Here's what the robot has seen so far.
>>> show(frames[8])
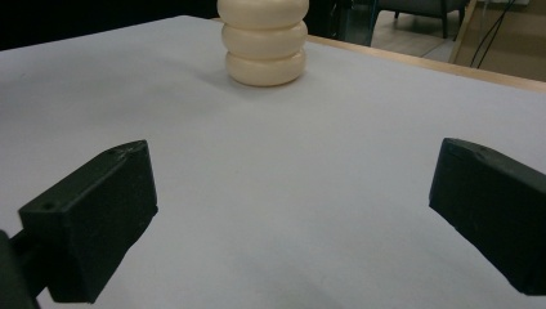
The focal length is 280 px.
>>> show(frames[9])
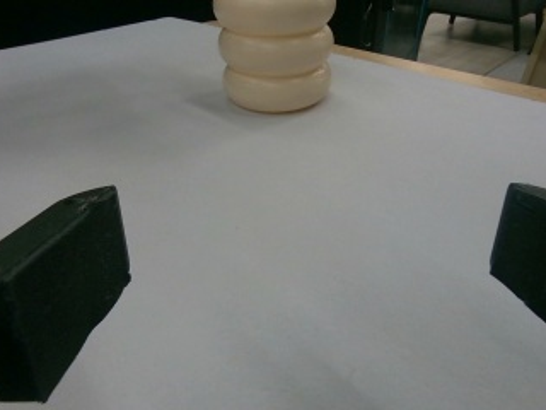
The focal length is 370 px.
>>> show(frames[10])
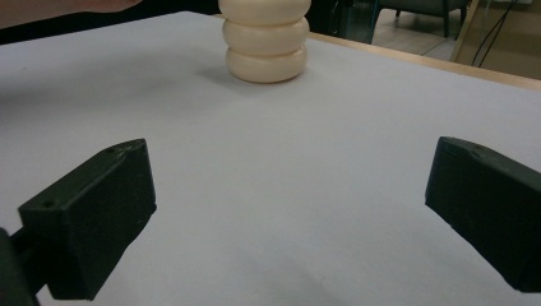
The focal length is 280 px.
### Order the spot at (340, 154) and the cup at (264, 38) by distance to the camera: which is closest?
The spot at (340, 154) is the nearer one.

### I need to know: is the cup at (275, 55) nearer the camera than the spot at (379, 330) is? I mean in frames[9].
No

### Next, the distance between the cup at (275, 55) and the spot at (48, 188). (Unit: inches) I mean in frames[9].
The distance is about 7.6 inches.

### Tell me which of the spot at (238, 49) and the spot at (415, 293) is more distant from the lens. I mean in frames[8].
The spot at (238, 49) lies farther out.

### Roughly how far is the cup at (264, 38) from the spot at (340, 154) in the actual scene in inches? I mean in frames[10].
Approximately 6.1 inches.

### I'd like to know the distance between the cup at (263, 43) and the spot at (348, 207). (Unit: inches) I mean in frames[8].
About 8.0 inches, straight-line.

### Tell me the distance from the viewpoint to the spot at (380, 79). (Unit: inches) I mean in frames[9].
Maybe 15.6 inches.

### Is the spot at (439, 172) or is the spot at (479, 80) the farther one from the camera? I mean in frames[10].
The spot at (479, 80) is further.

